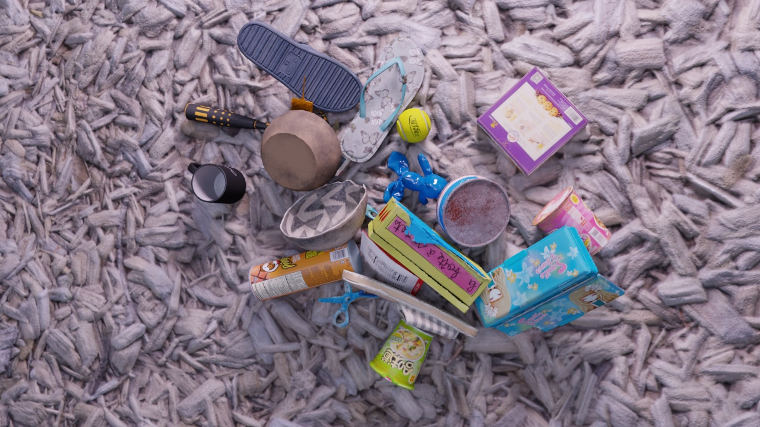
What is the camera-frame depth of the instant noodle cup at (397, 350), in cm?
103.8
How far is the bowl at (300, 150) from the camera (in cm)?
106.1
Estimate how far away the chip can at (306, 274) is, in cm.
108.7
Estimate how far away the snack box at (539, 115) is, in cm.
101.1
